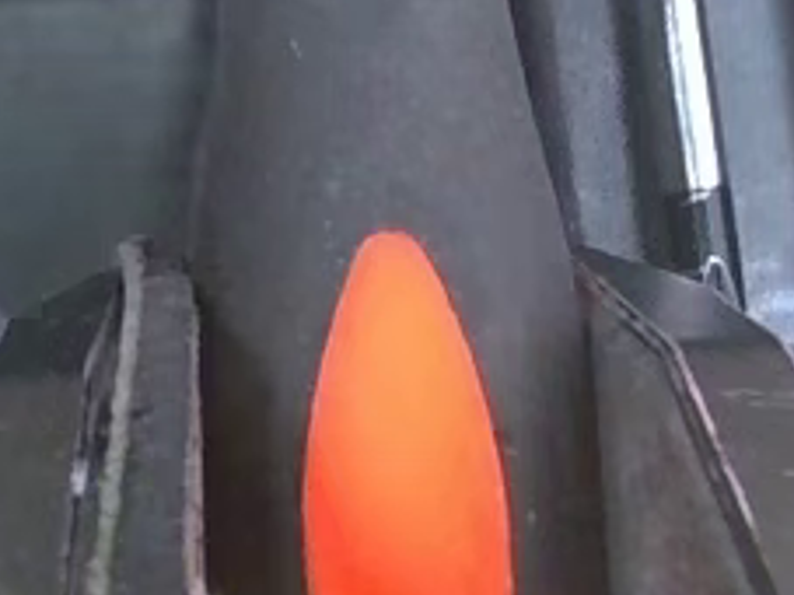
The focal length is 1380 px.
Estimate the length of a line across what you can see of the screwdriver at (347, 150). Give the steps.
Physical size ≈ 2.2 cm
Opposite edges: (200, 155), (539, 144)
Apparent size = √((539 - 200)² + (155 - 144)²) = 339 px
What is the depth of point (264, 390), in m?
0.081
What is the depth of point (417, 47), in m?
0.084
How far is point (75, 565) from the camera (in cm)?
6.4
